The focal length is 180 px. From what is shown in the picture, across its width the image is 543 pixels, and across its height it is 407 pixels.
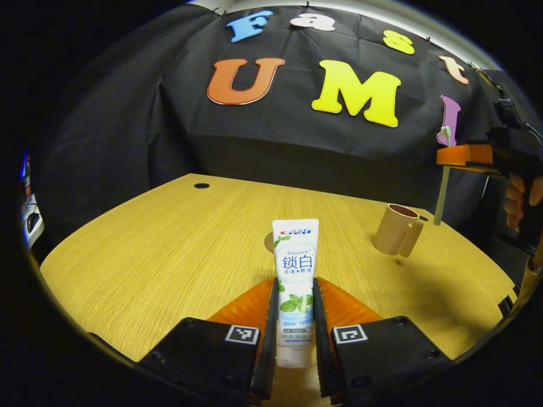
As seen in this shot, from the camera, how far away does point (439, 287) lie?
17.8cm

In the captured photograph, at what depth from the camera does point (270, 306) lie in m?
0.101

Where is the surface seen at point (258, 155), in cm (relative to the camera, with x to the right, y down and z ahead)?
(-4.7, -18.7, 60.6)

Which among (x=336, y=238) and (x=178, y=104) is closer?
(x=336, y=238)

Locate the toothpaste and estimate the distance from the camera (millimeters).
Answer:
[295, 283], 125 millimeters

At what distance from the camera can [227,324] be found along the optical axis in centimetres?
7.1

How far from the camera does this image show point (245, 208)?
0.435 metres

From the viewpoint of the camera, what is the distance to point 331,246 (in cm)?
31.1

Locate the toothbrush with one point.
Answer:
(442, 191)

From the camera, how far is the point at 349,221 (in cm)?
41.9

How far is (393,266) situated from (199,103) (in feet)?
2.630

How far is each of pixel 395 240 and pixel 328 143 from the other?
432 mm

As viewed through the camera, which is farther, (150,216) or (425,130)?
(425,130)

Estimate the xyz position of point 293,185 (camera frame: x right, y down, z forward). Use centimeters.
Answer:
(7.9, -7.5, 64.0)

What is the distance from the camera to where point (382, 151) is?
550mm

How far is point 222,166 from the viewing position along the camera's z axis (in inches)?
24.89

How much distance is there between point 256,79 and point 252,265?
0.671 metres

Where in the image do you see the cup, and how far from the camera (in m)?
[399, 230], 0.264 m

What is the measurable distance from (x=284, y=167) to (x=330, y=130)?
219 millimetres
